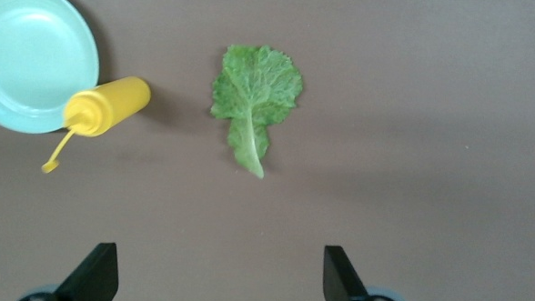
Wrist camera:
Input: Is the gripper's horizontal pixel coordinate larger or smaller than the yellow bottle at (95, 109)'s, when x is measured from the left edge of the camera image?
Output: larger
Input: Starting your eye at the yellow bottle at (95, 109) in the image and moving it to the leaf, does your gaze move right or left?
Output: right
